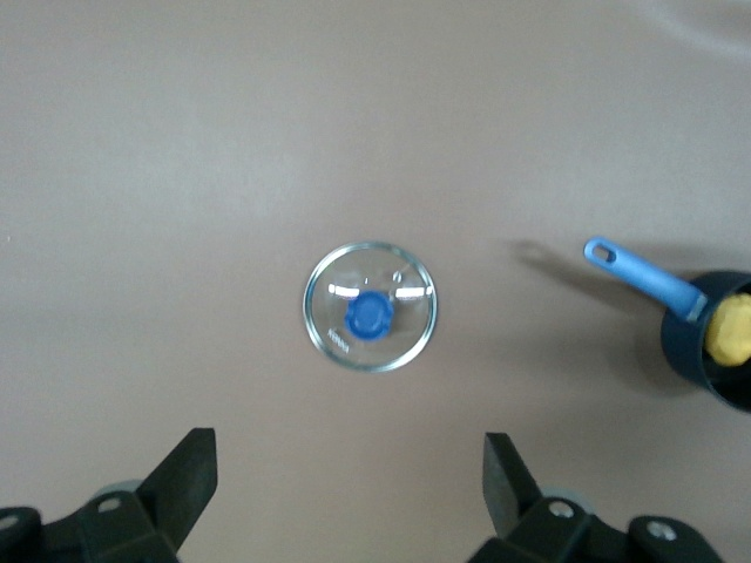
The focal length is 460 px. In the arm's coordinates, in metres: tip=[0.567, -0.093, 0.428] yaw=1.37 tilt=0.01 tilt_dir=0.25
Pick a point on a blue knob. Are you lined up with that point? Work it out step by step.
Blue knob: pixel (369, 316)
Where the gripper would land: (369, 307)
Error right in the picture ≈ 0.000 m
Error up in the picture ≈ -0.010 m
Picture right, in the arm's axes = (cos(yaw), sin(yaw)) = (cos(1.37), sin(1.37)) = (0.199, 0.980)
Picture up, in the arm's axes = (-sin(yaw), cos(yaw)) = (-0.980, 0.199)
Move = error right × picture right + error up × picture up = 0.000 × (0.199, 0.980) + (-0.010) × (-0.980, 0.199) = (0.010, -0.002) m
Target = tip + move = (0.567, -0.093) + (0.010, -0.002) = (0.577, -0.095) m
Length of the move = √(0.010² + (-0.002)²) = 0.010 m
Lined up (within 0.02 m)? 0.010 < 0.02, so yes
